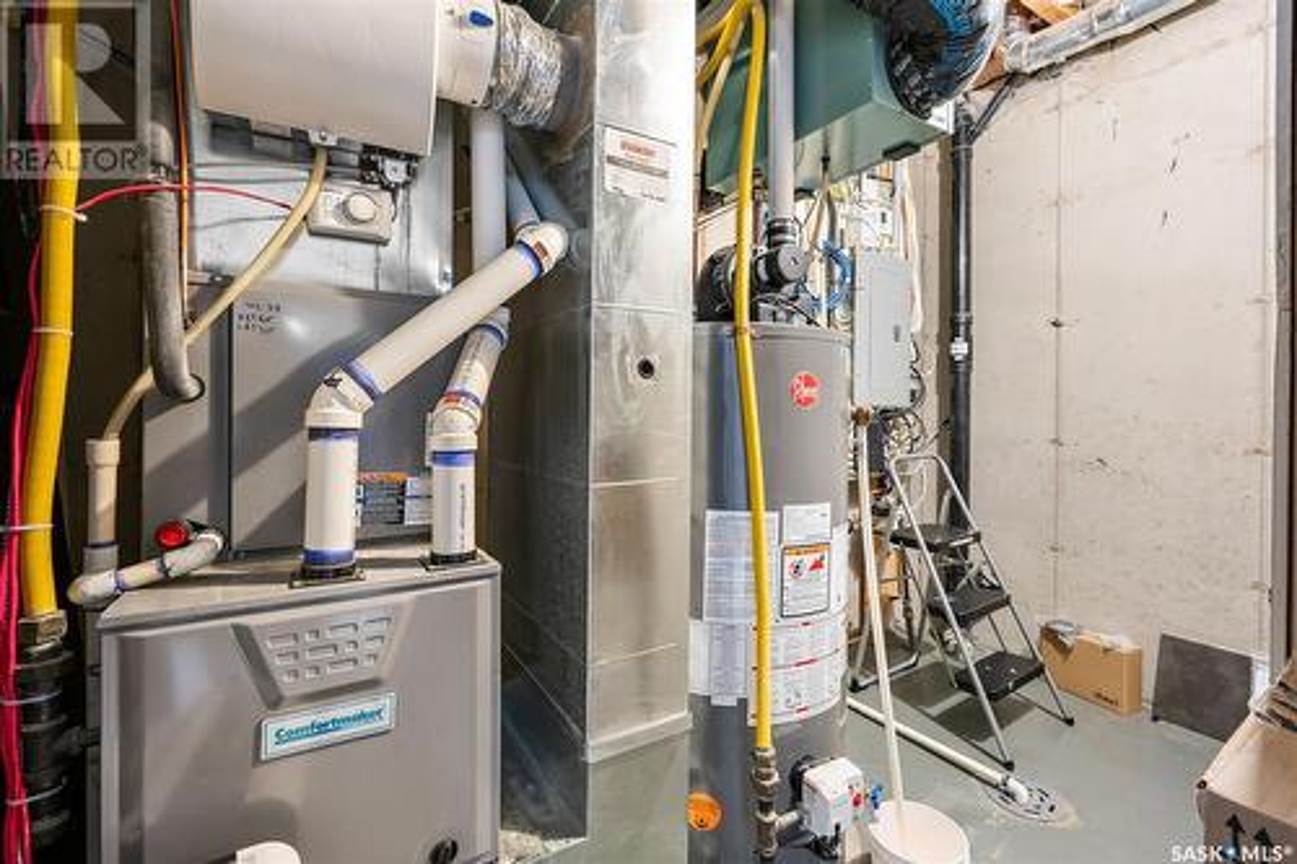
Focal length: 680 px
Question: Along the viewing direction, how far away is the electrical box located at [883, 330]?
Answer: I'd say 2.61 m.

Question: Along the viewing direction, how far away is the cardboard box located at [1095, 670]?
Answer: I'd say 2.47 m.

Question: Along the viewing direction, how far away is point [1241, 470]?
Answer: I'd say 2.21 m.

